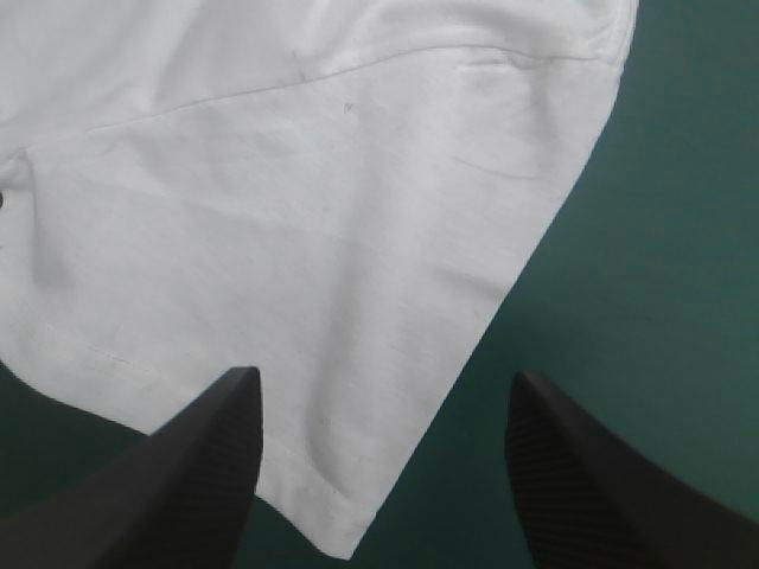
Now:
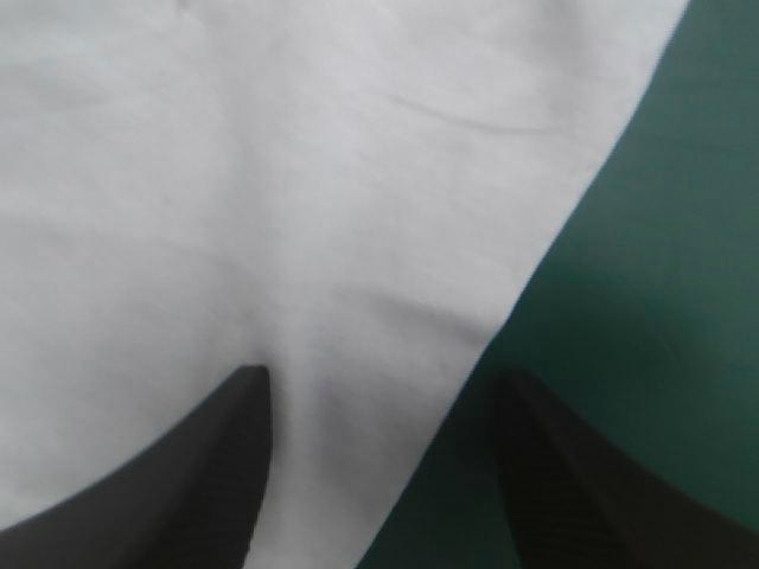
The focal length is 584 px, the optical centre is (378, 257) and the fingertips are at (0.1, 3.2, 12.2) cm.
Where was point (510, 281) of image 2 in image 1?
[516, 262]
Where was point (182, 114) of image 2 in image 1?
[339, 163]
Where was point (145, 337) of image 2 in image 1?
[301, 290]
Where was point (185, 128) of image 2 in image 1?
[341, 170]
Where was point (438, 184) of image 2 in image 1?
[477, 206]
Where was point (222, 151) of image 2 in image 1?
[360, 183]
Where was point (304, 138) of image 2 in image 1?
[407, 178]
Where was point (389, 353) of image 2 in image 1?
[445, 304]
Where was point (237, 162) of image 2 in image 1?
[368, 190]
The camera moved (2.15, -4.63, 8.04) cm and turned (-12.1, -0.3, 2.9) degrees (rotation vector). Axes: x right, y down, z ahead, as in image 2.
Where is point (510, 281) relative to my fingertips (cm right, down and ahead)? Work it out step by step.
Match in image 1: (516, 262)
Lens distortion: small
Without the rotation = (516, 262) rotated by (12.1, 0.3, -2.9) degrees = (519, 130)
Disparity in y = 130 − 281 = -151 px
Pixels from centre = 130 − 257 = -127 px
Depth = (focal length × move down − pixels from centre × move ahead) ÷ disparity = (584 × (-4.63) − (-127) × 8.04) ÷ (-151) = (-2703.92 − (-1021.08)) ÷ (-151) = -1682.84 ÷ (-151) = 11.1 cm
Right of the camera = (x − centre x) × depth ÷ focal length = (510 − 378) × 11.1 ÷ 584 = 2.5 cm
Down from the camera = (y − centre y) × depth ÷ focal length = (281 − 257) × 11.1 ÷ 584 = 0.5 cm
From the fingertips = (right, down, depth) − fingertips = (2.5, 0.5, 11.1) − (0.1, 3.2, 12.2) = (2.4, -2.7, -1.1) cm
If I closed now, would that point be between the fingertips? no
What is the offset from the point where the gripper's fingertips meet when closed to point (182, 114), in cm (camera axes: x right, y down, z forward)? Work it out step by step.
Match in image 1: (339, 163)
Lens distortion: small
Without the rotation = (339, 163) rotated by (12.1, 0.3, -2.9) degrees = (332, 32)
Disparity in x = 332 − 182 = 150 px
Pixels from centre = 332 − 378 = -46 px
Depth = (focal length × move right − pixels from centre × move ahead) ÷ disparity = (584 × 2.15 − (-46) × 8.04) ÷ 150 = (1255.6 − (-369.84)) ÷ 150 = 1625.44 ÷ 150 = 10.8 cm
Right of the camera = (x − centre x) × depth ÷ focal length = (182 − 378) × 10.8 ÷ 584 = -3.6 cm
Down from the camera = (y − centre y) × depth ÷ focal length = (114 − 257) × 10.8 ÷ 584 = -2.6 cm
From the fingertips = (right, down, depth) − fingertips = (-3.6, -2.6, 10.8) − (0.1, 3.2, 12.2) = (-3.7, -5.8, -1.4) cm
If I closed now, would that point be between the fingertips? no
